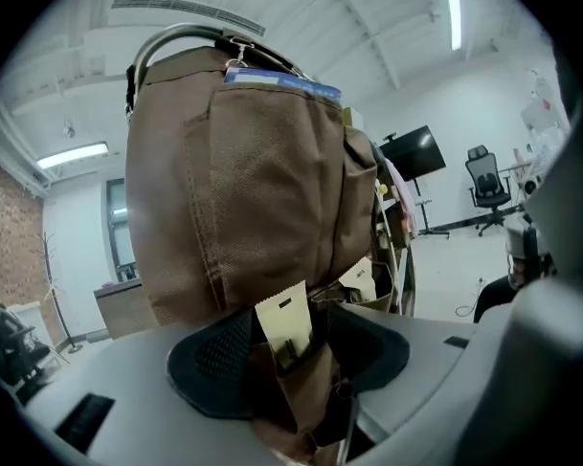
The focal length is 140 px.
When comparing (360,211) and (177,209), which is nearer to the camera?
(177,209)

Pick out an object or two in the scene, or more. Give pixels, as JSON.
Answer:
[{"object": "sachet", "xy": [283, 316]}, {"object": "brown pocket", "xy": [308, 392]}]

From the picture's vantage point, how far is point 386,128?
2244 mm

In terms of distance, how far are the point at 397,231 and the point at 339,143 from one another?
3.100ft

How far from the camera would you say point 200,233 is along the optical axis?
0.073 meters

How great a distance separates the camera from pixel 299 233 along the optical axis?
0.307 ft

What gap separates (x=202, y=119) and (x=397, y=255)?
95.5cm

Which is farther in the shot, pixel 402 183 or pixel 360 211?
pixel 402 183

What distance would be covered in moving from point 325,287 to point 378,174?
941mm

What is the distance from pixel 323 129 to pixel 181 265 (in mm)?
129

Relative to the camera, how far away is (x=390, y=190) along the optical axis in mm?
776

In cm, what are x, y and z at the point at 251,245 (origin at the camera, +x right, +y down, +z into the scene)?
(-2.1, 0.7, 7.5)

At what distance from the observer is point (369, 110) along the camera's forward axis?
2.377m

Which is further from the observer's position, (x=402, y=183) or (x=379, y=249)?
(x=402, y=183)

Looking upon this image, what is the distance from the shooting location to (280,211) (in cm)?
8.3

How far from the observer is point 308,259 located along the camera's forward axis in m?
0.106

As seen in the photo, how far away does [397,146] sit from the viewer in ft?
6.620

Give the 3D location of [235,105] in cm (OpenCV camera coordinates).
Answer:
(-3.1, -7.2, 6.3)
